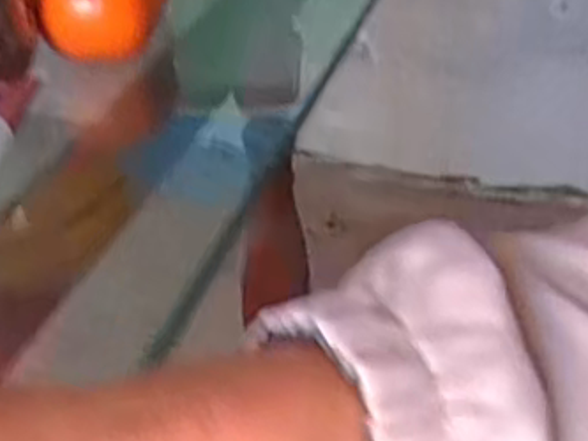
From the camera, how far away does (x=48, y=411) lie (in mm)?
220

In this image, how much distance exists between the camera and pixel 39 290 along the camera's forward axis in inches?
25.58

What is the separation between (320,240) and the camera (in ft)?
5.092

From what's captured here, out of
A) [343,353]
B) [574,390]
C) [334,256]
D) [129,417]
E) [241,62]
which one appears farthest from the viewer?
[334,256]

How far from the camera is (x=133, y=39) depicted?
19.74 inches

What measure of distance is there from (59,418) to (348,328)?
0.080 meters

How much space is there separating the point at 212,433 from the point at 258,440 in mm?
11

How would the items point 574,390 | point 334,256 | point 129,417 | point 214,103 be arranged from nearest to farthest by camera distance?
point 129,417, point 574,390, point 214,103, point 334,256

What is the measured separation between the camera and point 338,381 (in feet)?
0.819

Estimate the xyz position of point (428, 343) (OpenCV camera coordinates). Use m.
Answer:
(0.035, 0.032, 0.263)

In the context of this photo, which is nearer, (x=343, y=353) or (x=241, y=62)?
(x=343, y=353)

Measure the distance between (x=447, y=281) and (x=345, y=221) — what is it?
132.4 centimetres

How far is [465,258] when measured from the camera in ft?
0.907

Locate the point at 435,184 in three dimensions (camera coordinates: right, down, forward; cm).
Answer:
(25.0, -6.5, 177.0)

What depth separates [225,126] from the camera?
0.750 meters

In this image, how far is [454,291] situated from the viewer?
0.270 m

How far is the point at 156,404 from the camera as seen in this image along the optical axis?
0.764ft

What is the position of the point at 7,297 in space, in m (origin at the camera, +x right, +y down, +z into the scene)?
(-0.193, 0.052, 0.656)

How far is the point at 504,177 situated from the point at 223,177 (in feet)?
4.376

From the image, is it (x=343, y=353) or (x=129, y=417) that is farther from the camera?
(x=343, y=353)

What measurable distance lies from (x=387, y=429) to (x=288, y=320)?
4.3cm
